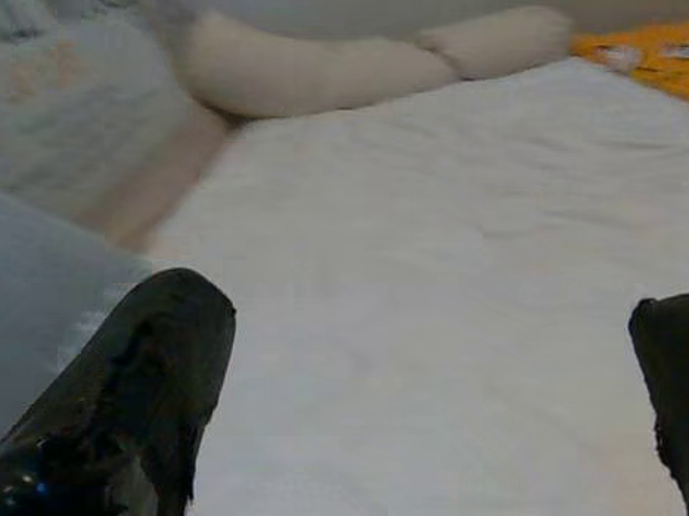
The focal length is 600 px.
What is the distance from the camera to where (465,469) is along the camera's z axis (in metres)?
0.33

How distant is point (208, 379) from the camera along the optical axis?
9.0cm

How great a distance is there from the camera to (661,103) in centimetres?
78.4

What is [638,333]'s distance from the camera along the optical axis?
100 mm

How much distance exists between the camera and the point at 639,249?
1.628 feet

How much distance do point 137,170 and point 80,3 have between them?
0.25 meters

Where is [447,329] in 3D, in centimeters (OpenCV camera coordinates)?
(7.9, 5.5, 45.6)

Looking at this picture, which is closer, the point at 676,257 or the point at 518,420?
the point at 518,420

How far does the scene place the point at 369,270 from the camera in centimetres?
56.8

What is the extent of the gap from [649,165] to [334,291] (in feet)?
1.24

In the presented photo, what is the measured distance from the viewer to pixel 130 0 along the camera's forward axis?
989 millimetres

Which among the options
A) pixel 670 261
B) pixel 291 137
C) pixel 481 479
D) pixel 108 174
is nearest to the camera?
pixel 481 479

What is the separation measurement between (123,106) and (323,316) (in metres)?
0.50

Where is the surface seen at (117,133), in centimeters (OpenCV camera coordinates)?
(-29.4, -16.2, 80.1)

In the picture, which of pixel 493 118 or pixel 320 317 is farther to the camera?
pixel 493 118

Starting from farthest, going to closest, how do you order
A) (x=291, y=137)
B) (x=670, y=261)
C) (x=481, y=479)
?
(x=291, y=137) → (x=670, y=261) → (x=481, y=479)

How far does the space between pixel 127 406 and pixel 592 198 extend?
0.60 meters

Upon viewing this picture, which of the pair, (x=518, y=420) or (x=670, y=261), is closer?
(x=518, y=420)

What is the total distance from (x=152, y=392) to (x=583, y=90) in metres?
0.95

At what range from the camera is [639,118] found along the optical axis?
75.8 cm

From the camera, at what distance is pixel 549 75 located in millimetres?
997

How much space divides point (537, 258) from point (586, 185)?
161 mm

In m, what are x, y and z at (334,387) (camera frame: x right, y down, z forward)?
(-0.007, 0.091, 0.425)
